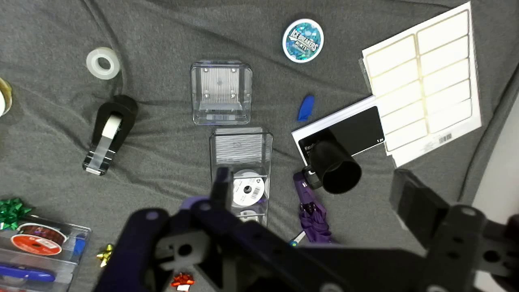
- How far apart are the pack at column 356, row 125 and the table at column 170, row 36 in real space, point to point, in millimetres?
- About 436 mm apart.
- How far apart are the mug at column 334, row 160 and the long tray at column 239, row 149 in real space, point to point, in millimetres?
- About 211 mm apart.
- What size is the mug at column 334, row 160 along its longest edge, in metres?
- Roughly 0.124 m at its longest.
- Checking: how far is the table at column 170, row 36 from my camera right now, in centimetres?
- About 53.8 cm from the camera.
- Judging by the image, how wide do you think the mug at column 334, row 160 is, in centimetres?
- roughly 8.2 cm
